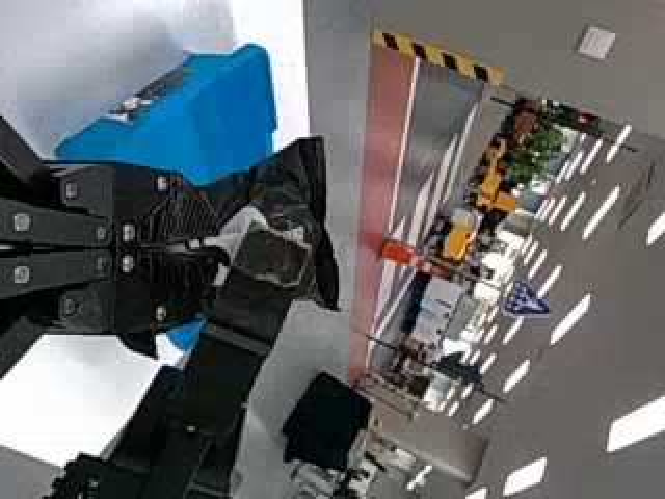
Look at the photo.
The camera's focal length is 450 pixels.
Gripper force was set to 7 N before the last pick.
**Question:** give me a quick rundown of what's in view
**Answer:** A black gripper is in the foreground next to a crinkled black bag, with a bin on a white surface behind it. The view is rotated sideways, and the background is a big indoor space with rows of ceiling lights, a plant, a hanging sign and assorted equipment.

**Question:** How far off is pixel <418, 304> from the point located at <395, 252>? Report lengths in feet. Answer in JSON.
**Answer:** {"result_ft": 11.5}

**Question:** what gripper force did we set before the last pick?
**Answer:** It was set to 7 N.

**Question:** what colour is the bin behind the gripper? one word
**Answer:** Blue

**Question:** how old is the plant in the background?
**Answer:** Can't tell the plant's age from a photo.

